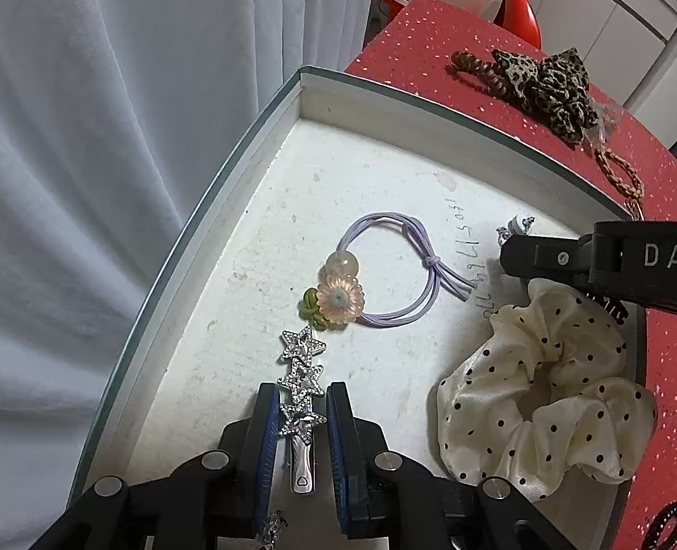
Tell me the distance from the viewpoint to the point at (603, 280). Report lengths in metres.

Roughly 0.082 metres.

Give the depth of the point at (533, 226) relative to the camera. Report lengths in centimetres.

Roughly 17.3 centimetres.

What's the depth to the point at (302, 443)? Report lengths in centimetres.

Roughly 11.2 centimetres.

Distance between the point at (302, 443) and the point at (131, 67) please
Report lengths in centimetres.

Roughly 31.5 centimetres.

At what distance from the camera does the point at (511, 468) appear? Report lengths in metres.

Roughly 0.100 metres.

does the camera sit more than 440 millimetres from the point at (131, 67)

No.

